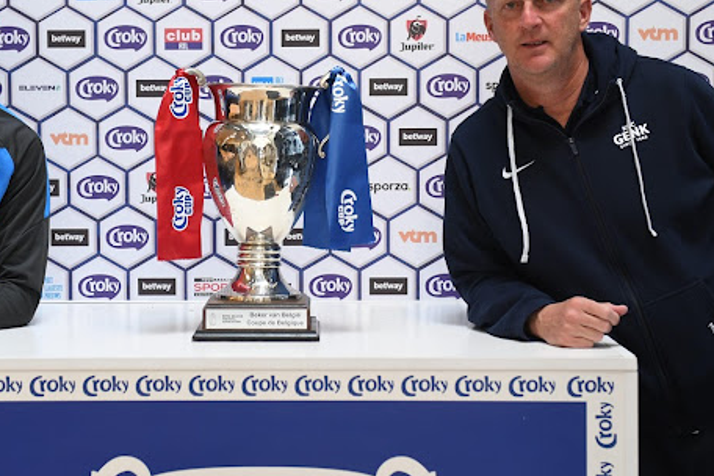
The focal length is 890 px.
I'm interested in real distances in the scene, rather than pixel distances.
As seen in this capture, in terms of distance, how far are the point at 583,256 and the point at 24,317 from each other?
44.7 inches

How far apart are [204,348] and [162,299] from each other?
0.66 meters

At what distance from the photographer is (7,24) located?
2.15m

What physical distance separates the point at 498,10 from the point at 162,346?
94cm

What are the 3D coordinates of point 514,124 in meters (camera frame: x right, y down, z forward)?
(0.33, -0.24, 1.89)

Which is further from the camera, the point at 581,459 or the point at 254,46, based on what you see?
the point at 254,46

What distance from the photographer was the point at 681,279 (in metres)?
1.77

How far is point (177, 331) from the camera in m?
1.79

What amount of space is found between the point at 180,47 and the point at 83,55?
245 mm

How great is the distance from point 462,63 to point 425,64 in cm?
9

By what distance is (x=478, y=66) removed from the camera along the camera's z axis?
7.39 ft

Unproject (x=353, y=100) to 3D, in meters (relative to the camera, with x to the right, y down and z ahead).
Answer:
(-0.01, -0.28, 1.80)

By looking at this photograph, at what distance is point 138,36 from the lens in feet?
7.15

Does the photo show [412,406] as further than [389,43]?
No

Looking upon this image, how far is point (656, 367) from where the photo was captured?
5.78 ft

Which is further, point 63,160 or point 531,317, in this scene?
point 63,160

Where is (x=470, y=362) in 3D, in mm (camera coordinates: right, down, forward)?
(196, 216, 1588)

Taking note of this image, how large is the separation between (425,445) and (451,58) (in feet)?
3.44

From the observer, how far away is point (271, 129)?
5.69ft

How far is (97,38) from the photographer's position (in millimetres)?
2174

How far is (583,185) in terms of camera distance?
1.80m
